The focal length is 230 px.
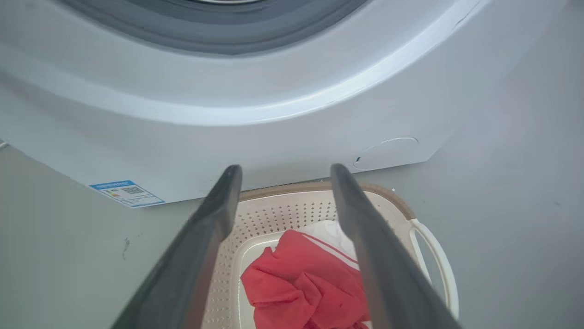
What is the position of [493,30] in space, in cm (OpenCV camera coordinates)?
(19.9, -13.2, 21.2)

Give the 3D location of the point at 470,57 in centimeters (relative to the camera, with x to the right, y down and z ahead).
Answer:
(19.3, -11.6, 23.8)

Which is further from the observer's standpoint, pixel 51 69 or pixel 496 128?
pixel 496 128

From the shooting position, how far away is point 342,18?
203 millimetres

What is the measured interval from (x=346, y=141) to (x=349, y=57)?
137 mm

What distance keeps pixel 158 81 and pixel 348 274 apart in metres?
0.354

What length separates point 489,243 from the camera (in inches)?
16.27

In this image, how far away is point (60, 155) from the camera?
0.277m

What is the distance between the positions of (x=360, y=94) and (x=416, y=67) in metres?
0.063

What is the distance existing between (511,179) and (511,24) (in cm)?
40.3

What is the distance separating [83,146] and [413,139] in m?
0.472

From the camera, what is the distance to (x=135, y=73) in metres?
0.219

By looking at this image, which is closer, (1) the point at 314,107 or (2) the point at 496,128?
(1) the point at 314,107

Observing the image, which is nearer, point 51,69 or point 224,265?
point 51,69

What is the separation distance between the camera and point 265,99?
0.899 feet

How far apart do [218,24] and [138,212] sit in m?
0.446

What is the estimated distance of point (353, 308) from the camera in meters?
0.300

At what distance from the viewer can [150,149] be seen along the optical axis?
294 millimetres

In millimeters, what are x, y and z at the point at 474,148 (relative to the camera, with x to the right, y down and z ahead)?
(421, -36, 517)

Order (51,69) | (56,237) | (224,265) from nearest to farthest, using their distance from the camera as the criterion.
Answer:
(51,69) < (224,265) < (56,237)

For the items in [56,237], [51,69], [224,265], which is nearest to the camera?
[51,69]

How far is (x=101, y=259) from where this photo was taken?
0.440 m

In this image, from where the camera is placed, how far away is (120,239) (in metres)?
0.457
